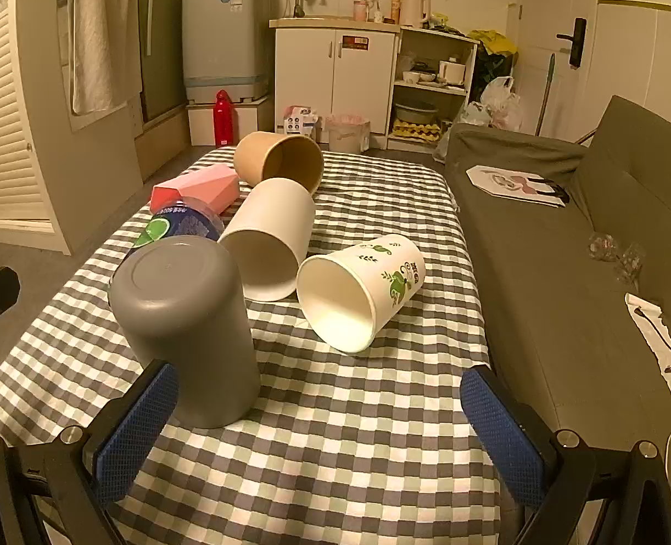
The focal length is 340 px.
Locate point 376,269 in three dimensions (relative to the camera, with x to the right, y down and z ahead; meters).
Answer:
(0.027, -0.002, 0.218)

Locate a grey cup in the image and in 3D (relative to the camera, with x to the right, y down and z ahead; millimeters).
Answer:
(190, 331), at (-62, 26, 135)

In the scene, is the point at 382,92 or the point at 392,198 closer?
the point at 392,198

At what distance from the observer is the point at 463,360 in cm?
23.7

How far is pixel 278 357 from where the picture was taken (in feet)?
0.767

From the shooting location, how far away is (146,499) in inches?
5.50

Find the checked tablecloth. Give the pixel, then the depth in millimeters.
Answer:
(322,474), 170 millimeters

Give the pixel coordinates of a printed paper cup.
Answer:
[360, 290]

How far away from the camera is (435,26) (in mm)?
1677

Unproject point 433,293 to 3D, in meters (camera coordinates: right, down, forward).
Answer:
(0.087, 0.019, 0.294)

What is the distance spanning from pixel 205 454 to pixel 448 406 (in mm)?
157

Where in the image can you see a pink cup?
(198, 191)

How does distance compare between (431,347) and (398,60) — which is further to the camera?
(398,60)

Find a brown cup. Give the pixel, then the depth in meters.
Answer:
[280,161], 0.411 meters

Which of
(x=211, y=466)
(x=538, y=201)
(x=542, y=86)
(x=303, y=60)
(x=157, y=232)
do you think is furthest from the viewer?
(x=303, y=60)

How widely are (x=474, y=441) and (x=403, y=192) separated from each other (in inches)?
13.35

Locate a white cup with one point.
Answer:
[269, 241]

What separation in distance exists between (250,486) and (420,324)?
174 millimetres

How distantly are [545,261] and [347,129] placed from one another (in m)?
1.333

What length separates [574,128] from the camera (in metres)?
1.152

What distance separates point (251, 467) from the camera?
0.169 metres

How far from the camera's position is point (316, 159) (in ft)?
1.301

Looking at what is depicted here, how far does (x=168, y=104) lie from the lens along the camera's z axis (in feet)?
5.434
